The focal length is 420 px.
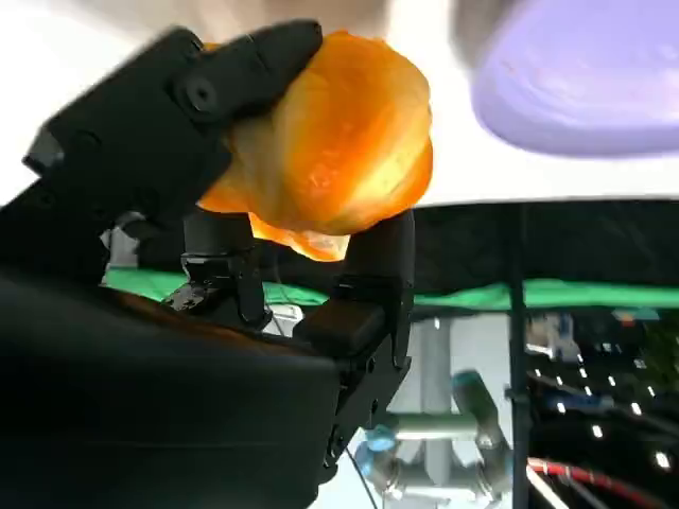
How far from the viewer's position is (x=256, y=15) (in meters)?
0.15

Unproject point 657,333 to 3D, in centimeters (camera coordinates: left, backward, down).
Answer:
(-277.9, -360.1, 65.7)

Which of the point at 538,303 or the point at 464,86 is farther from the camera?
the point at 538,303

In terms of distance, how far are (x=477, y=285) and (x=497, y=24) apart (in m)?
0.63

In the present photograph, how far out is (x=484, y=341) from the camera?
4.698 ft

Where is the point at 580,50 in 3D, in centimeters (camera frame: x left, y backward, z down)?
(-9.6, -16.4, -8.3)

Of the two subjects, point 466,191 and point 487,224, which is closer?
point 466,191

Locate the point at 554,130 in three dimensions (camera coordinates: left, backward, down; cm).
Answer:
(-10.9, -21.0, -6.5)

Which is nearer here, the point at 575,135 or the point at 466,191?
the point at 575,135

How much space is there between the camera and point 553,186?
36.8 cm

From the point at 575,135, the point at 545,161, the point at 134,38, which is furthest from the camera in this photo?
the point at 545,161

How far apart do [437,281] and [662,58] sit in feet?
1.90

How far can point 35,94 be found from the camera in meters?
0.20

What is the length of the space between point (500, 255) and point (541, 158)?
457 mm

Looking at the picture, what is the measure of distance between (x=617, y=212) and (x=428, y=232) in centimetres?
33.5

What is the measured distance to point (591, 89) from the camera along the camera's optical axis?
189 mm

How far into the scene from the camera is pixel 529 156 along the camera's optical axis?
0.966ft

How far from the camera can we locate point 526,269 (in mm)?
729

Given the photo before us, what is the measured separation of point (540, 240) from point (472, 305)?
16.5 centimetres

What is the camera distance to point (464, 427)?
118.6 cm

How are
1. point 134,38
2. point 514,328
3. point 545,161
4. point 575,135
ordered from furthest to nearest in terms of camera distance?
point 514,328, point 545,161, point 575,135, point 134,38

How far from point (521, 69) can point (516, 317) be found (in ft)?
2.00

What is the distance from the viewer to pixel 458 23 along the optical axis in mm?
156
